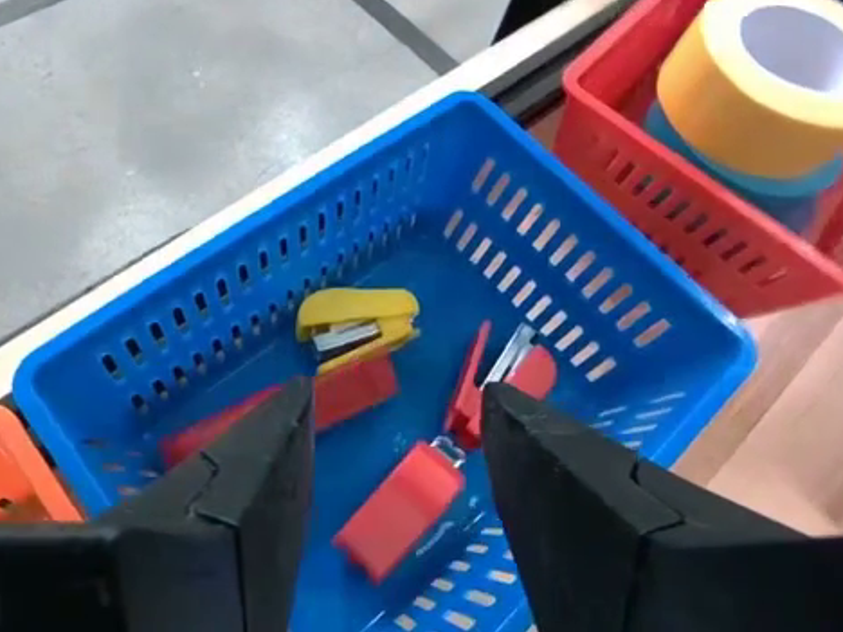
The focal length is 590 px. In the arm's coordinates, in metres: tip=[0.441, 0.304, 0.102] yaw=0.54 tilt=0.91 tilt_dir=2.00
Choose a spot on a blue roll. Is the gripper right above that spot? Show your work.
Blue roll: pixel (795, 195)
Going straight down, the gripper lands at: (358, 499)
Offset right in the picture: about 0.136 m
Offset up in the picture: about 0.089 m
Picture right, in the arm's axes = (cos(yaw), sin(yaw)) = (cos(0.54), sin(0.54)) = (0.858, 0.514)
Picture up, in the arm's axes = (-sin(yaw), cos(yaw)) = (-0.514, 0.858)
Move = offset right * picture right + offset up * picture up = 0.136 * (0.858, 0.514) + 0.089 * (-0.514, 0.858) = (0.071, 0.146) m
New position = tip + move = (0.441, 0.304) + (0.071, 0.146) = (0.512, 0.450) m
Distance to move = sqrt(0.071^2 + 0.146^2) = 0.162 m
Lined up (within 0.02 m)? 0.162 >= 0.02, so no
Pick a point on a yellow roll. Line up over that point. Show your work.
Yellow roll: pixel (768, 78)
Going straight down, the gripper lands at: (358, 499)
Offset right in the picture: about 0.110 m
Offset up in the picture: about 0.103 m
Picture right, in the arm's axes = (cos(yaw), sin(yaw)) = (cos(0.54), sin(0.54)) = (0.858, 0.514)
Picture up, in the arm's axes = (-sin(yaw), cos(yaw)) = (-0.514, 0.858)
Move = offset right * picture right + offset up * picture up = 0.110 * (0.858, 0.514) + 0.103 * (-0.514, 0.858) = (0.041, 0.145) m
New position = tip + move = (0.441, 0.304) + (0.041, 0.145) = (0.482, 0.449) m
Distance to move = sqrt(0.041^2 + 0.145^2) = 0.151 m
Lined up before moving (within 0.02 m)? 0.151 >= 0.02, so no
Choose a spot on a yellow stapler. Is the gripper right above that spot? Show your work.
Yellow stapler: pixel (359, 325)
Going straight down, the gripper lands at: (358, 499)
Offset right in the picture: about 0.000 m
Offset up in the picture: about 0.051 m
Picture right, in the arm's axes = (cos(yaw), sin(yaw)) = (cos(0.54), sin(0.54)) = (0.858, 0.514)
Picture up, in the arm's axes = (-sin(yaw), cos(yaw)) = (-0.514, 0.858)
Move = offset right * picture right + offset up * picture up = 0.000 * (0.858, 0.514) + 0.051 * (-0.514, 0.858) = (-0.026, 0.044) m
New position = tip + move = (0.441, 0.304) + (-0.026, 0.044) = (0.415, 0.348) m
Distance to move = sqrt((-0.026)^2 + 0.044^2) = 0.051 m
Lined up (within 0.02 m)? 0.051 >= 0.02, so no
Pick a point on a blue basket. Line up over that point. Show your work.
Blue basket: pixel (615, 303)
Going straight down, the gripper lands at: (358, 499)
Offset right in the picture: about 0.074 m
Offset up in the picture: about 0.054 m
Picture right, in the arm's axes = (cos(yaw), sin(yaw)) = (cos(0.54), sin(0.54)) = (0.858, 0.514)
Picture up, in the arm's axes = (-sin(yaw), cos(yaw)) = (-0.514, 0.858)
Move = offset right * picture right + offset up * picture up = 0.074 * (0.858, 0.514) + 0.054 * (-0.514, 0.858) = (0.036, 0.084) m
New position = tip + move = (0.441, 0.304) + (0.036, 0.084) = (0.477, 0.388) m
Distance to move = sqrt(0.036^2 + 0.084^2) = 0.091 m
Lined up before moving (within 0.02 m)? 0.091 >= 0.02, so no
